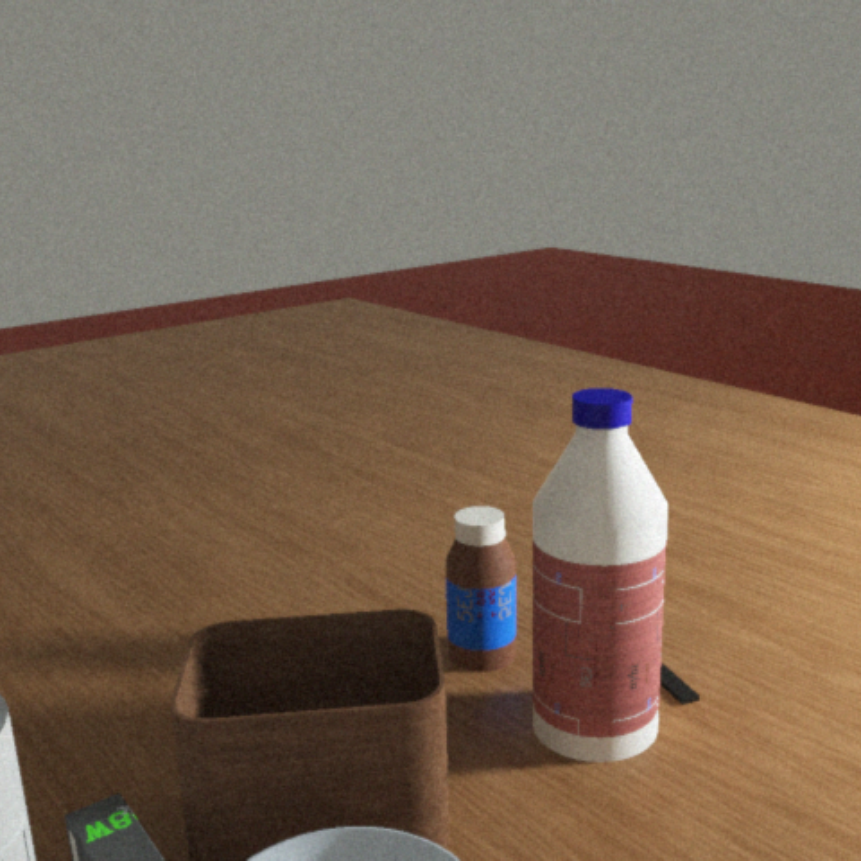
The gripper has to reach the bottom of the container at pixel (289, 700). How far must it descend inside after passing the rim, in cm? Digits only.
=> 8.4
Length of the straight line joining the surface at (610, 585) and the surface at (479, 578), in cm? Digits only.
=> 11.9
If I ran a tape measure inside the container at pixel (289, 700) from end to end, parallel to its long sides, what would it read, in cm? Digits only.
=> 11.6
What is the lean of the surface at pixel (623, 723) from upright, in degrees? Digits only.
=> 0
